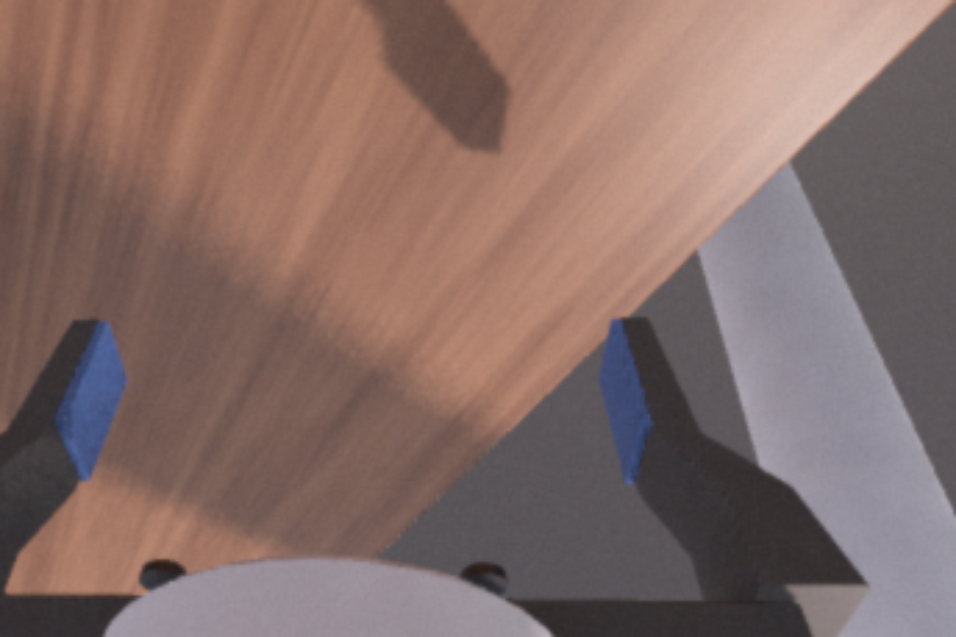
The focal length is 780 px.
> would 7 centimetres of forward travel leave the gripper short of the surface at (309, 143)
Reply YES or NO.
NO
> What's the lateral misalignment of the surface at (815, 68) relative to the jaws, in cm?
Right by 7.7 centimetres
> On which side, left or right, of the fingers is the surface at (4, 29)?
Left
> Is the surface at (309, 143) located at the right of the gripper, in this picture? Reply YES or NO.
NO
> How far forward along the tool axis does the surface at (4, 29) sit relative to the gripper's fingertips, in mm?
About 38 millimetres
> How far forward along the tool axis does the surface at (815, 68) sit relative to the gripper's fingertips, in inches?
About 1.1 inches
